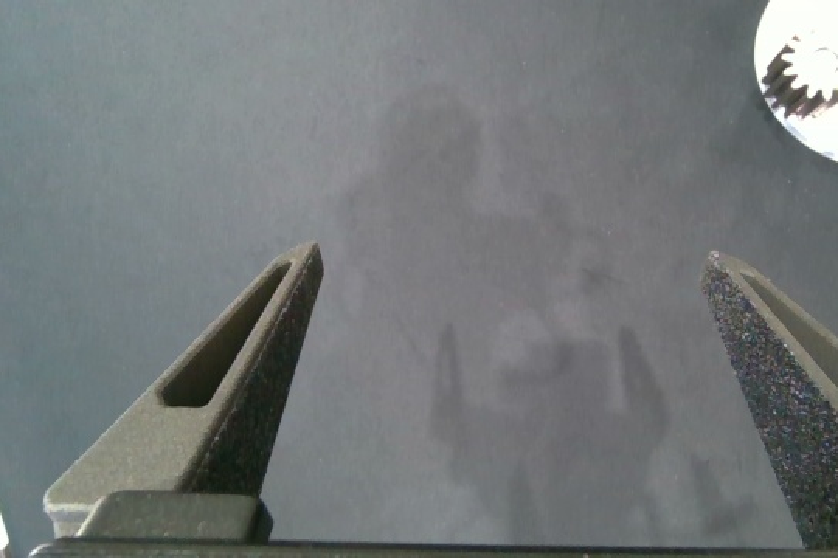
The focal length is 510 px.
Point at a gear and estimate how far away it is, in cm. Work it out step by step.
Position in the image: (817, 70)
Endpoints: (794, 36), (836, 101)
Size in pixels = √((836 − 794)² + (101 − 36)²) = 77 px
Actual size ≈ 4.0 cm
Distance from the camera = focal length × actual size / size in pixels = 510 × 4.0 / 77 = 26.5 cm
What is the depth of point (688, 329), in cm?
28.1
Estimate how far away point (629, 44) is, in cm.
30.0
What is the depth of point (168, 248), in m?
0.328
